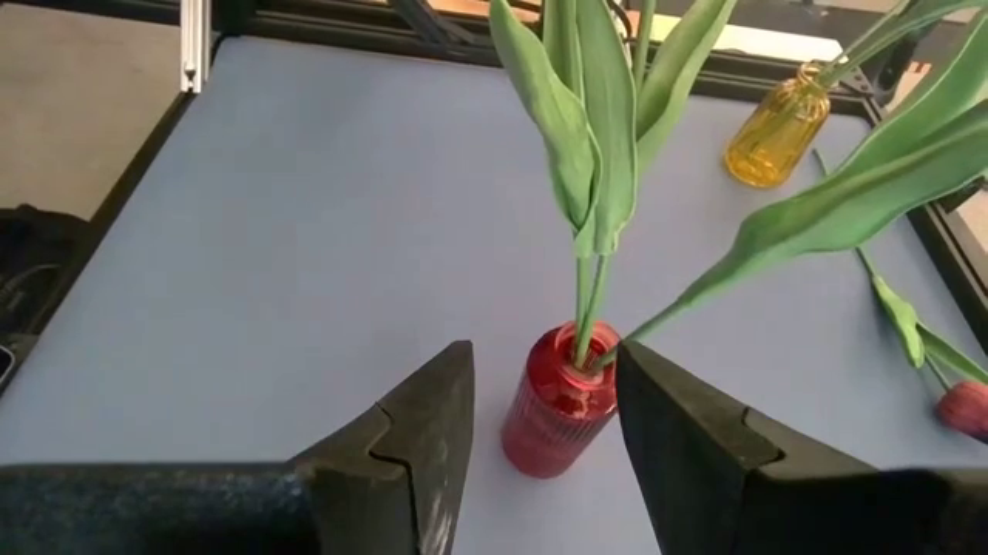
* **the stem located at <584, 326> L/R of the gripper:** Right.
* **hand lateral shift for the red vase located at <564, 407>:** Right: 0.7 inches.
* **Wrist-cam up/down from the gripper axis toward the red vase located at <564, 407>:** Down.
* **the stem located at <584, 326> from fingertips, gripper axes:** Right: 1.0 inches, down: 1.4 inches and forward: 3.8 inches.
